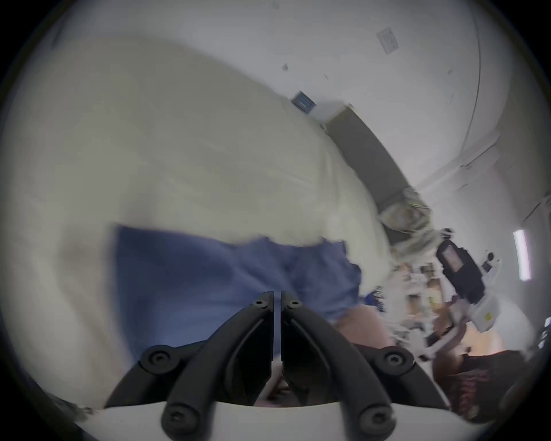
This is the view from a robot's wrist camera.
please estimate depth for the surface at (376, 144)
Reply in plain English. Seen from the camera, the surface at (376, 144) lies at a depth of 89.0 centimeters.
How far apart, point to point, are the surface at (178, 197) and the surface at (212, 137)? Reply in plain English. The actual distance between the surface at (178, 197) and the surface at (212, 137) is close to 16.0 centimeters.
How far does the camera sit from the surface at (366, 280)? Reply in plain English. Seen from the camera, the surface at (366, 280) lies at a depth of 50.6 centimeters.
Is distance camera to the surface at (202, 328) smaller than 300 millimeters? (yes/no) Yes.
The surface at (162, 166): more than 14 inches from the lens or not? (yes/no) No.
